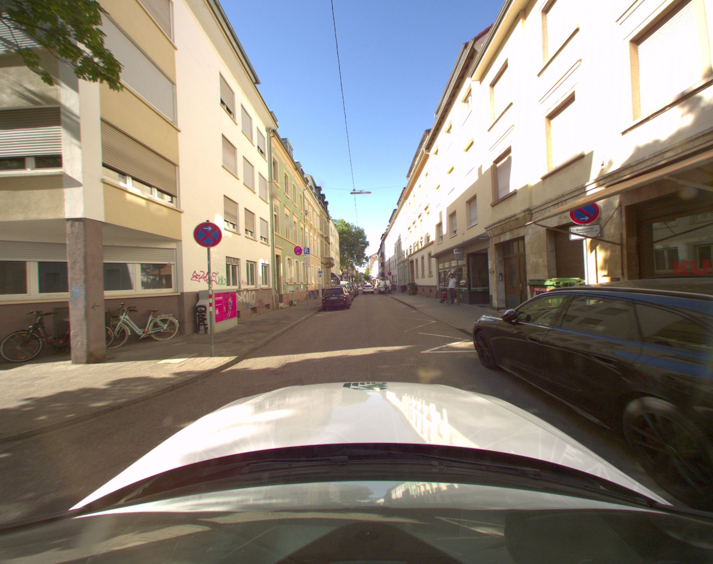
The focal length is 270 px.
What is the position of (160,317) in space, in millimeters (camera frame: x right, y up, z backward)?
(-6045, -1105, -8022)

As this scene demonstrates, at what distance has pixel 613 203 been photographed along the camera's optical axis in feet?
20.0

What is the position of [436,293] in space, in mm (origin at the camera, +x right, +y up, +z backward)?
(6057, -1021, -21426)

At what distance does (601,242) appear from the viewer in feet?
20.3

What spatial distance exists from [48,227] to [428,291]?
22186mm

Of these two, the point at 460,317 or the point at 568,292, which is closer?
the point at 568,292

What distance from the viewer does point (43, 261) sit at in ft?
22.2

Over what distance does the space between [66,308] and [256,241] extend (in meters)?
8.56

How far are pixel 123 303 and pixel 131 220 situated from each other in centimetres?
256

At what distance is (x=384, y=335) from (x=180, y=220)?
750 centimetres

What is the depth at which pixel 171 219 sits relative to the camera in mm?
8291

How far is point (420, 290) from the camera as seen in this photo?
2746cm

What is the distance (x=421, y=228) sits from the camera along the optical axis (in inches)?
1045

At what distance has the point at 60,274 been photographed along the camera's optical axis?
701 centimetres

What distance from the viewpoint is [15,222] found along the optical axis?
5774 millimetres

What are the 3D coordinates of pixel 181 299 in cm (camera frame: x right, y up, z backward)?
(-586, -60, -867)

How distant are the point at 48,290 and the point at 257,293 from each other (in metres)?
8.20

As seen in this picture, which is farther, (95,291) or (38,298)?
(38,298)

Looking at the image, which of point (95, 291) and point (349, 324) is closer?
point (95, 291)

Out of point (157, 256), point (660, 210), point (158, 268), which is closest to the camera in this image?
point (660, 210)

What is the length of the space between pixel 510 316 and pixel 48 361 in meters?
9.49

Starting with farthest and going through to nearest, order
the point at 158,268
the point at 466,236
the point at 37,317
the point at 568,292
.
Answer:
the point at 466,236 → the point at 158,268 → the point at 37,317 → the point at 568,292

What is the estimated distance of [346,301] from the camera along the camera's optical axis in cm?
1638
